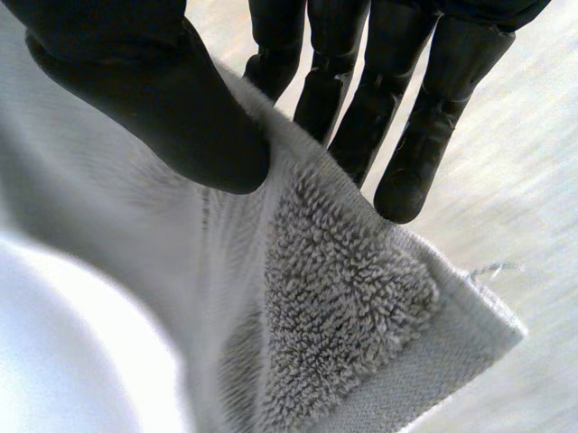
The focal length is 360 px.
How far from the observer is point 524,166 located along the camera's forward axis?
539mm

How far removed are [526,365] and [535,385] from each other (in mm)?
25

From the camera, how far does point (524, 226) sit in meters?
0.52

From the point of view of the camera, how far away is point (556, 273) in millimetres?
492

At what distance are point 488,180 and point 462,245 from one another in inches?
4.35

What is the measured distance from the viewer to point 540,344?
1.565 feet

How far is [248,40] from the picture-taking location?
0.76 metres

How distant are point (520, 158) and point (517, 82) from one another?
13.3 centimetres

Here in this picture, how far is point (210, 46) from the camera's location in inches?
30.92

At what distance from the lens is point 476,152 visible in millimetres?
564

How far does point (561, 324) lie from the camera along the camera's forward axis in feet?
1.56

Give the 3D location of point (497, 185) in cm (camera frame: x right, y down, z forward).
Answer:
(32.5, -4.3, 54.3)

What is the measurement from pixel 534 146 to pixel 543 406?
0.37 m

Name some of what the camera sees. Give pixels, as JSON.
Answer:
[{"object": "towel", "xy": [343, 308]}]

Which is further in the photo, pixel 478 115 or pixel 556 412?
pixel 478 115

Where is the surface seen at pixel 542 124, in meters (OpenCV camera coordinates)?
(0.398, -0.139, 0.547)
